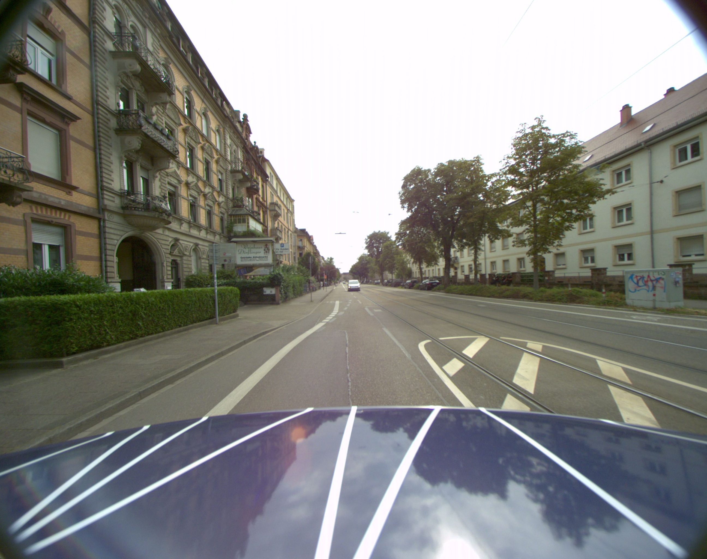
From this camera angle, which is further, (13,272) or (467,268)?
(467,268)

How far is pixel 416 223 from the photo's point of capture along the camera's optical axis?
2835cm

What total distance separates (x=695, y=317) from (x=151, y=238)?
2309 centimetres

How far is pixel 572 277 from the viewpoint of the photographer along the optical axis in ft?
76.7

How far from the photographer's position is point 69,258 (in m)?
9.60

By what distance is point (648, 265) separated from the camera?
691 inches

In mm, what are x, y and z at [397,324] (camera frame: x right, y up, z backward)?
(1537, -1541, -9004)

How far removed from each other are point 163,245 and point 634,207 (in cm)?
3201

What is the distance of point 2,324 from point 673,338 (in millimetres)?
13933

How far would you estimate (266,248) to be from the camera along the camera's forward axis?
56.6 feet

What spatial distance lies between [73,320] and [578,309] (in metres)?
16.3

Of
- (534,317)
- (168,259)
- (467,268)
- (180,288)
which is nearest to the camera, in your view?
(534,317)

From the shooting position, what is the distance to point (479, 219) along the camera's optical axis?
21629 millimetres

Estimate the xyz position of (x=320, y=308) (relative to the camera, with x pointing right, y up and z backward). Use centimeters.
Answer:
(-212, -165, -1544)

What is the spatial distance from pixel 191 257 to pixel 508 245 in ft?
115

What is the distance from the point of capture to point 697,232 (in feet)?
49.3

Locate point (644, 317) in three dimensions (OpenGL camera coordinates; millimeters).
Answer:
(9940, -1202, -8526)

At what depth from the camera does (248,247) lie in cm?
1718

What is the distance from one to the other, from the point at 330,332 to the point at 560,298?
12.3 meters

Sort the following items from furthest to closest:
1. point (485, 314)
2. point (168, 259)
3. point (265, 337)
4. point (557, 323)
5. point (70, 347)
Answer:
point (168, 259) > point (485, 314) > point (557, 323) > point (265, 337) > point (70, 347)

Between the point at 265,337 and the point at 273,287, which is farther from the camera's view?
the point at 273,287

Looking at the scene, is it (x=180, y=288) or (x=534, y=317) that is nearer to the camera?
(x=534, y=317)

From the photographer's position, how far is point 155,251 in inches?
553
